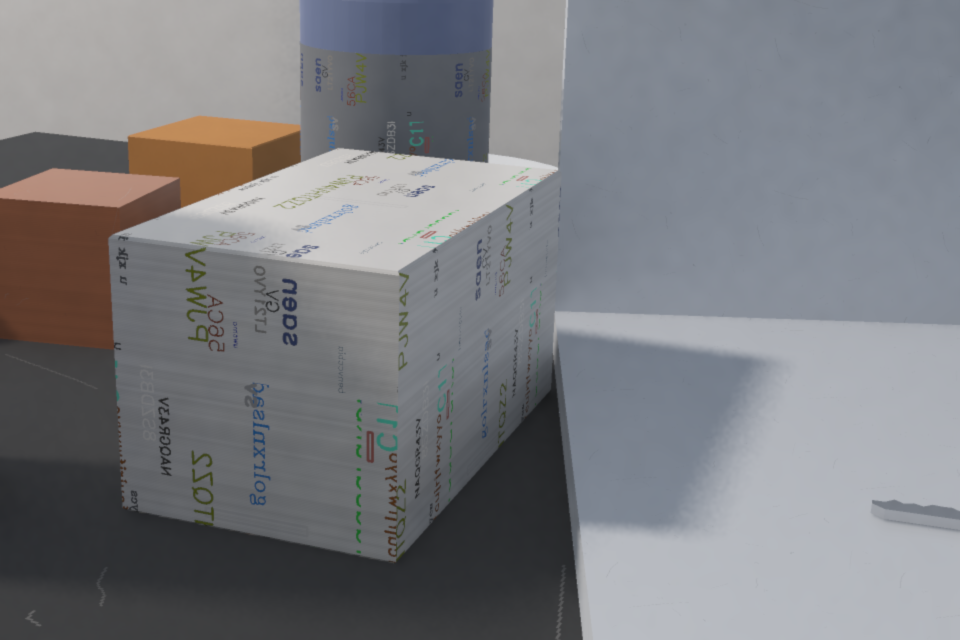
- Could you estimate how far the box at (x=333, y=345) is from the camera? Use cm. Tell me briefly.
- The distance between the lens and the box at (x=333, y=345) is 31 centimeters.
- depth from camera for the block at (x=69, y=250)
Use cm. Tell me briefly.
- The block at (x=69, y=250) has a depth from the camera of 46 centimeters.
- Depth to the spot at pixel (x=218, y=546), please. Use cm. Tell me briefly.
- The z-distance from the camera to the spot at pixel (x=218, y=546) is 33 centimeters.
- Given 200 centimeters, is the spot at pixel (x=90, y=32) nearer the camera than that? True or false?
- false
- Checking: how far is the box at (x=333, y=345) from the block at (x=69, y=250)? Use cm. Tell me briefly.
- The block at (x=69, y=250) lies at a distance from the box at (x=333, y=345) of about 18 centimeters.
